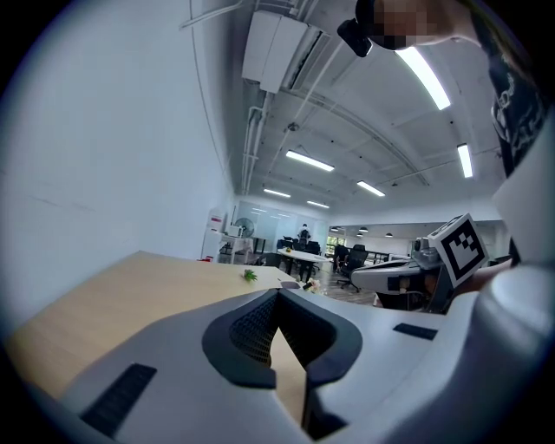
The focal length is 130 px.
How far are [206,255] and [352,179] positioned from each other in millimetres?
5481

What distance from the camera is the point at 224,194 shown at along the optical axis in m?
3.55

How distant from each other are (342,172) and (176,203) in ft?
16.39

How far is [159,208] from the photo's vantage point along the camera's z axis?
82.0 centimetres

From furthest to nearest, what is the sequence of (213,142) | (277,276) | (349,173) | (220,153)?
(349,173), (220,153), (213,142), (277,276)

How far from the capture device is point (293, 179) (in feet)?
18.53

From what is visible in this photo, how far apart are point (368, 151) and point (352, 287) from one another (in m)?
3.70

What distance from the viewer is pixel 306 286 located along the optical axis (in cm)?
48.9

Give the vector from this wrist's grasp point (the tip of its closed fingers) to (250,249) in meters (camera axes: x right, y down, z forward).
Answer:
(-0.786, 0.679, 3.701)

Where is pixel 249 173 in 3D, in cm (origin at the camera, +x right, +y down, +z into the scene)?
(-89.0, -167.0, 410.2)

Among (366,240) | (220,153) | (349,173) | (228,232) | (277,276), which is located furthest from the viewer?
(366,240)

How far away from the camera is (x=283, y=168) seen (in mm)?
5136

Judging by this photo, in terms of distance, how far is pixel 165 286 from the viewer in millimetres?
389

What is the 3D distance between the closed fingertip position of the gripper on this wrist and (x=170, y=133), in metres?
1.22

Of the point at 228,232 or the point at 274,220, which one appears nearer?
the point at 228,232

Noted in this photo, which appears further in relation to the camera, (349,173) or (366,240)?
(366,240)

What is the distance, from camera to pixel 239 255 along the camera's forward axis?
461.4 cm

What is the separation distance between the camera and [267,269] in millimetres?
993

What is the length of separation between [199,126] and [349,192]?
597.7cm

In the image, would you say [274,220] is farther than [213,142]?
Yes

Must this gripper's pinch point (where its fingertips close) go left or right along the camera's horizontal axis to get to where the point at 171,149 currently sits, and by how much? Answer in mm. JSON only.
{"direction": "left", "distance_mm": 824}

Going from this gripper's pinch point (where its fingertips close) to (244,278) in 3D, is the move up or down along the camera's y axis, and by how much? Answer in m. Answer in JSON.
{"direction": "down", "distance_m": 0.253}

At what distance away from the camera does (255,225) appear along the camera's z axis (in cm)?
518.5

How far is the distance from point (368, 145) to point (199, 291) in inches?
165.35

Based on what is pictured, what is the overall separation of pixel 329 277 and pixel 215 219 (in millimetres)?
3595

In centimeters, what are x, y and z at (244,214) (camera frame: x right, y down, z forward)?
(-126.6, -40.4, 518.6)

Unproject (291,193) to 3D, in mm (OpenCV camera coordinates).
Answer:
(660, -1331, 5546)
